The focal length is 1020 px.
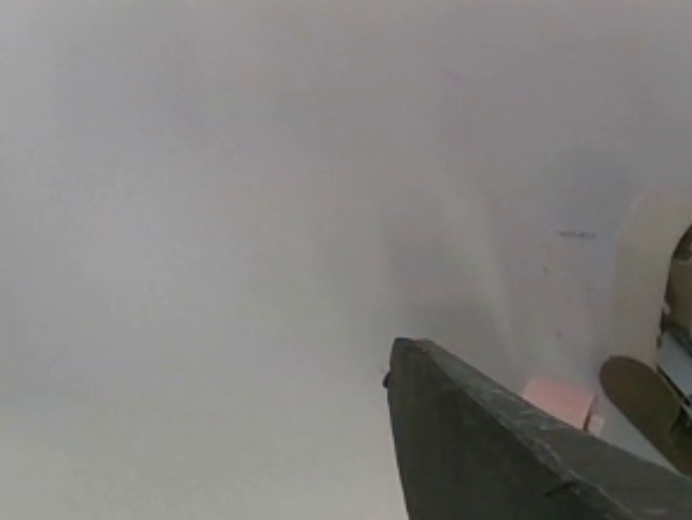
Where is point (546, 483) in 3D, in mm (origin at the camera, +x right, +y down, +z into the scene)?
(18, 20, 98)

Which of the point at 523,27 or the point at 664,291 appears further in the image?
the point at 523,27

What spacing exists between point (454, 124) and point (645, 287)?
0.095 metres

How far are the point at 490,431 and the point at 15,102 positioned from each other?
252 millimetres

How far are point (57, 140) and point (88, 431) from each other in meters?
0.096

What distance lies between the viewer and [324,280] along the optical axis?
0.329 meters

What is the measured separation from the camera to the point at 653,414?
33.4cm

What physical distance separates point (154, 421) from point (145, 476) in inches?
0.64

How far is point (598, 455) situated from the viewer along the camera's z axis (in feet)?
0.349

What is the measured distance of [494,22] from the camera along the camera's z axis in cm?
38.8

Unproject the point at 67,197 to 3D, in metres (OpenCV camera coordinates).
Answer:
(-0.089, -0.020, 0.314)

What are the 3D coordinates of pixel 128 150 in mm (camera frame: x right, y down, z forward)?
(-71, -36, 327)

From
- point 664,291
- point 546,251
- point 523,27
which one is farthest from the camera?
point 523,27

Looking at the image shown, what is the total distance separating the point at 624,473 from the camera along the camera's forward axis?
101mm

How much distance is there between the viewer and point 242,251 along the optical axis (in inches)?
12.79

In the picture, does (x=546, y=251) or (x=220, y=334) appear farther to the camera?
(x=546, y=251)

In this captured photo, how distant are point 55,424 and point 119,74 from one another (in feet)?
0.397

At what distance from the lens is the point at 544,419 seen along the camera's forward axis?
118 mm

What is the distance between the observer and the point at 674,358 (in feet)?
1.080

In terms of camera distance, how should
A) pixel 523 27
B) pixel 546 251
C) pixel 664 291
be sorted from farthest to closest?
1. pixel 523 27
2. pixel 546 251
3. pixel 664 291

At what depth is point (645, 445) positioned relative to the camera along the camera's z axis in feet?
1.112

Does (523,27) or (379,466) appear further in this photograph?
(523,27)
